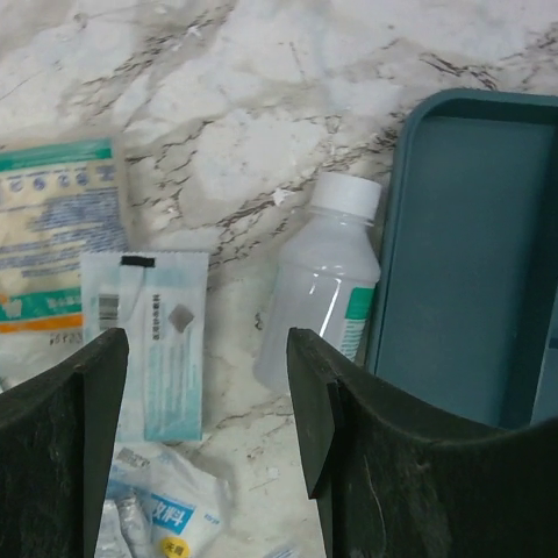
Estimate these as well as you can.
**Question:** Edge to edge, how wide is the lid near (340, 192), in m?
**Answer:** around 0.016 m

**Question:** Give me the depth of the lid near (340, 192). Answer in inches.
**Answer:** around 7.6 in

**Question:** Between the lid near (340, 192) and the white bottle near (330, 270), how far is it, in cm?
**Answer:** around 3.3 cm

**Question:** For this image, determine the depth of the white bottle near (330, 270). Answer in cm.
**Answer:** around 19.1 cm

